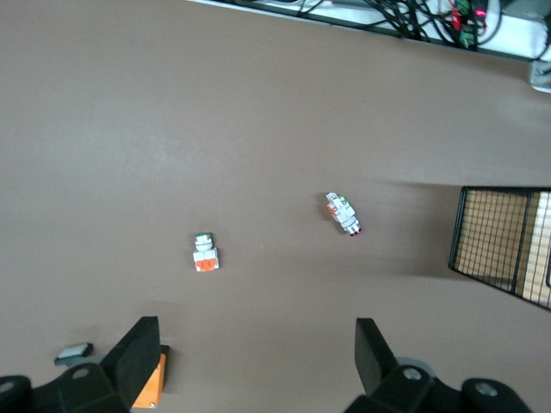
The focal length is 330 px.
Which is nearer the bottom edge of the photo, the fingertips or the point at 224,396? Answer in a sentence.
The point at 224,396 is closer to the bottom edge than the fingertips.

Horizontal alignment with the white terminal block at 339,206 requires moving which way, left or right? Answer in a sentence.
Measured against the claw, the white terminal block at 339,206 lies right.

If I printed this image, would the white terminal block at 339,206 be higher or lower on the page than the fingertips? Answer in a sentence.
The white terminal block at 339,206 is higher in the image.

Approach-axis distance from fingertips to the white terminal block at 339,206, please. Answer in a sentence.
Only counting the approach direction, the white terminal block at 339,206 is forward of the fingertip plane by 15.9 in.

